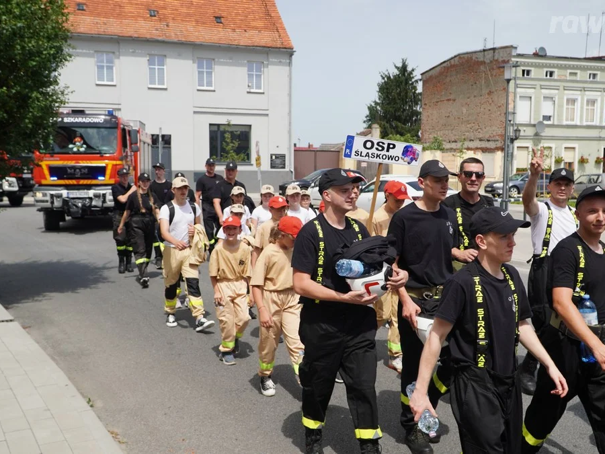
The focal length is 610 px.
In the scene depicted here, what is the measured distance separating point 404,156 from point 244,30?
33112 millimetres

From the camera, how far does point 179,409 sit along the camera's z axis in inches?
208

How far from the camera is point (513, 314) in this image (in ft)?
10.7

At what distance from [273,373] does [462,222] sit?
2.55 m

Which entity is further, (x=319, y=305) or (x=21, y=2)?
(x=21, y=2)

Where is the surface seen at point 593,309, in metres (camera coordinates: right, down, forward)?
(1.76, 0.50, 3.64)

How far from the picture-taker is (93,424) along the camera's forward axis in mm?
4731

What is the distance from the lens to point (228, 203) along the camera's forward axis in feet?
37.4

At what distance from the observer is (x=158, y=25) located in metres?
36.1

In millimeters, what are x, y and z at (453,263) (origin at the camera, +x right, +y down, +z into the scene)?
(1305, 320, 5253)

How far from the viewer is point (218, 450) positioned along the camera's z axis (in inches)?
177

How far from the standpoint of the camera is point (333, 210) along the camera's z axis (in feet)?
13.7

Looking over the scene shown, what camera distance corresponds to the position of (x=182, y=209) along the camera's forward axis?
8793 mm

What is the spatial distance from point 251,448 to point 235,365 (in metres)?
2.02

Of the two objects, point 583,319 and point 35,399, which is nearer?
point 583,319

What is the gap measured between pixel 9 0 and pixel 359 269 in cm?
709

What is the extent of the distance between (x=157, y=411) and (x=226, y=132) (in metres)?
32.8

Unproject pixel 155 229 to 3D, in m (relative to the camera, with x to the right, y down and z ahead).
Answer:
(-2.71, 0.04, 11.44)

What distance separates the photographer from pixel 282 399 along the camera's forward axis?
5535 mm

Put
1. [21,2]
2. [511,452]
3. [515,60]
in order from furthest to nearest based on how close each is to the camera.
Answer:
[515,60] > [21,2] > [511,452]

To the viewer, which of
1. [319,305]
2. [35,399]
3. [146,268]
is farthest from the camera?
[146,268]

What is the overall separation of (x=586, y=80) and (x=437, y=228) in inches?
1832

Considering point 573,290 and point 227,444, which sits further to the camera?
point 227,444
